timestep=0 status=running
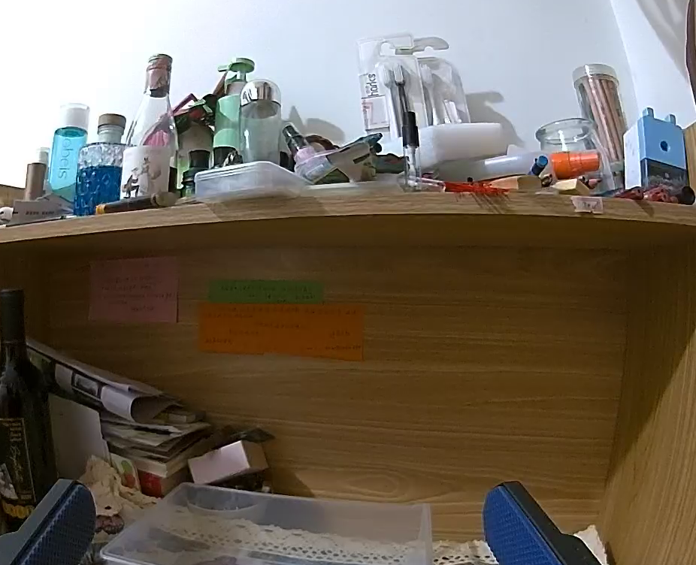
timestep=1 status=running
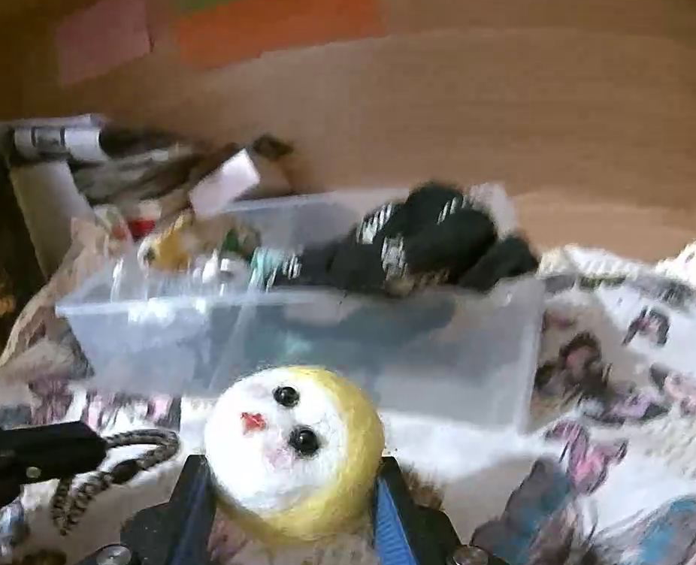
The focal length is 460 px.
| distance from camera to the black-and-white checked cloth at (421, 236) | 18 centimetres. |
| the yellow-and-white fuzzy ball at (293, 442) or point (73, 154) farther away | Point (73, 154). |
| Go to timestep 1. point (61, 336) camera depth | 34 centimetres. |
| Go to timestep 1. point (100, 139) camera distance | 35 centimetres. |
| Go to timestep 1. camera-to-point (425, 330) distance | 19 centimetres. |
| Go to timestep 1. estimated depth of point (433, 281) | 17 centimetres. |
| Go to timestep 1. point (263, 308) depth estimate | 21 centimetres. |
